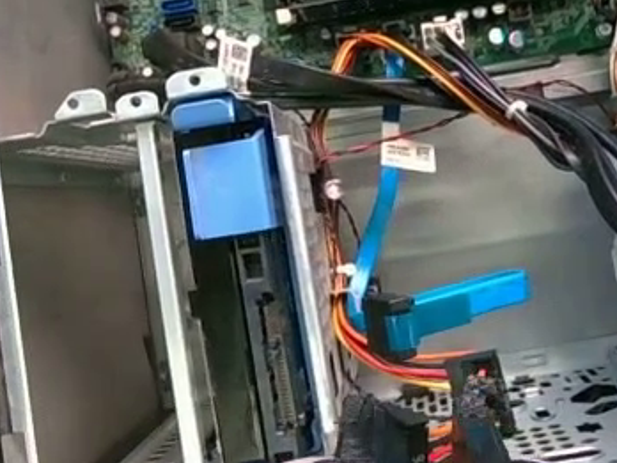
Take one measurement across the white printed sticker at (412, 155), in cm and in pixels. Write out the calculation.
Real size: about 2.4 cm
Opposite edges: (382, 151), (435, 158)
Apparent size = sqrt((435 - 382)^2 + (158 - 151)^2) = 53 px
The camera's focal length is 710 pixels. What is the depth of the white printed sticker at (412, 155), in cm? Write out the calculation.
Depth = focal length * real size / apparent size = 710 * 2.4 / 53 = 32.2 cm
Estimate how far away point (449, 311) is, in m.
0.17
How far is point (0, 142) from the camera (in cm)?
20.0
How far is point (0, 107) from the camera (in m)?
0.24
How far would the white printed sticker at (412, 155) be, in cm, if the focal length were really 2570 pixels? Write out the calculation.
Depth = focal length * real size / apparent size = 2570 * 2.4 / 53 = 116.4 cm
